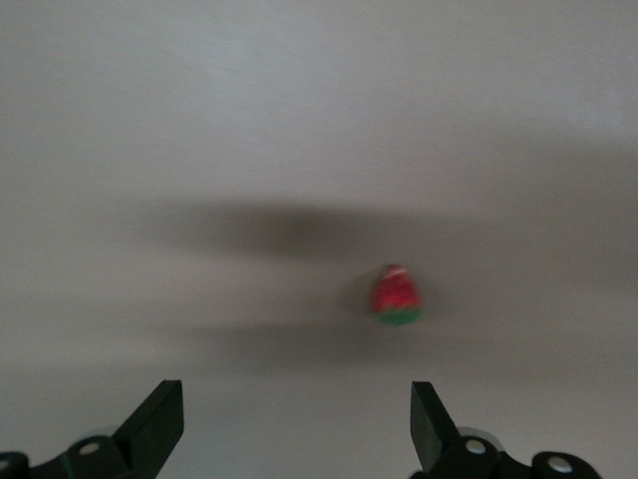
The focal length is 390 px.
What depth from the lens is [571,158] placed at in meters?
0.24

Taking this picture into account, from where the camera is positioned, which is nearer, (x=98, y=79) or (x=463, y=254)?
(x=98, y=79)

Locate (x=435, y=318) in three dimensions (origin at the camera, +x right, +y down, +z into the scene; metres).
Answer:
(0.077, 0.051, 0.263)

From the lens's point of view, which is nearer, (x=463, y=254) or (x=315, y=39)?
(x=315, y=39)

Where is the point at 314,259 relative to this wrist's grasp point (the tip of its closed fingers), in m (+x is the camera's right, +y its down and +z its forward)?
(0.006, -0.052, 0.079)

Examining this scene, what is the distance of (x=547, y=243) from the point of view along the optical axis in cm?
25.8

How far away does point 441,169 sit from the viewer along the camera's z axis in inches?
9.37

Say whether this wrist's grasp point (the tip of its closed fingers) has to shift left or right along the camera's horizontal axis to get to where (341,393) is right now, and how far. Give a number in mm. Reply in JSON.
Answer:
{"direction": "right", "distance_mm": 24}

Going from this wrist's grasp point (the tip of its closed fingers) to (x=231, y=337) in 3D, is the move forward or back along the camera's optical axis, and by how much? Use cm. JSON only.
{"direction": "forward", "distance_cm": 8.6}

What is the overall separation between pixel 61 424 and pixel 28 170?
0.539 ft

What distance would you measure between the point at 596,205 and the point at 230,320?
0.25 m

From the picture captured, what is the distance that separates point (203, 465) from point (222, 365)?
80 millimetres

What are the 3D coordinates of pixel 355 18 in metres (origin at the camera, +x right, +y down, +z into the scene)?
(0.018, -0.124, 0.212)

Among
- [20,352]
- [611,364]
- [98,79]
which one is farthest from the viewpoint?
[611,364]

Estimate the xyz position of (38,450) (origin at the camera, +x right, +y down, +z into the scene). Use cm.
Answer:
(-18.8, 13.7, 25.4)

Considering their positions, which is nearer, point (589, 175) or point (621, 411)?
point (589, 175)

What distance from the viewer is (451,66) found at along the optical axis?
0.22m

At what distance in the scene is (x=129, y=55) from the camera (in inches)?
8.04

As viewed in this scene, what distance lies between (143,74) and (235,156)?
0.06 m

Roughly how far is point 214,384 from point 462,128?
0.747 ft

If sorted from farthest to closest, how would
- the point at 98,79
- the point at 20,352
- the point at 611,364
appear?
the point at 611,364 → the point at 20,352 → the point at 98,79

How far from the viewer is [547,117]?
0.778 ft

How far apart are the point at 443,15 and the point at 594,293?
21.4cm

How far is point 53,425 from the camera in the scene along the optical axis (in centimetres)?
25.1

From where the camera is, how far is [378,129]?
8.98 inches

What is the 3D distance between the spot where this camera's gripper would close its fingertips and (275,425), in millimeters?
126

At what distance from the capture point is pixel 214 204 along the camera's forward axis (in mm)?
228
